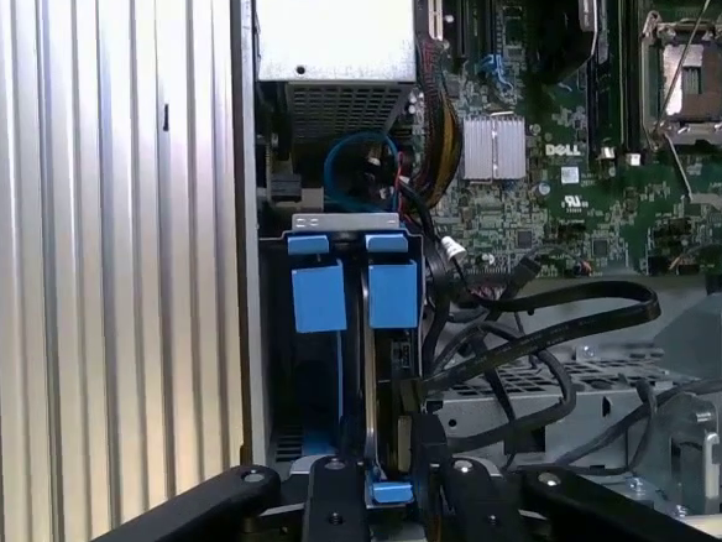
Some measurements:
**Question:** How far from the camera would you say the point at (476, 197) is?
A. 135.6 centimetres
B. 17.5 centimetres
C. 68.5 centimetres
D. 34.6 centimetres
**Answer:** D

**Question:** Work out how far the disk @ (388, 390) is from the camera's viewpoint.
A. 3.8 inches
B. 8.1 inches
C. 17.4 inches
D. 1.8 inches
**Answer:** B

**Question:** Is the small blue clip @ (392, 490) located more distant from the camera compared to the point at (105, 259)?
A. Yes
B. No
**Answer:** B

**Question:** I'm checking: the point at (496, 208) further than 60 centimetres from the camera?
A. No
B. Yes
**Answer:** A

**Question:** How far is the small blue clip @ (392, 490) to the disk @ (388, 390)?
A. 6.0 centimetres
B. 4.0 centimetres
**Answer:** B

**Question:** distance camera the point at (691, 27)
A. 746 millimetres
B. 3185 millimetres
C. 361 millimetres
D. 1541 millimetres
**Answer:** C

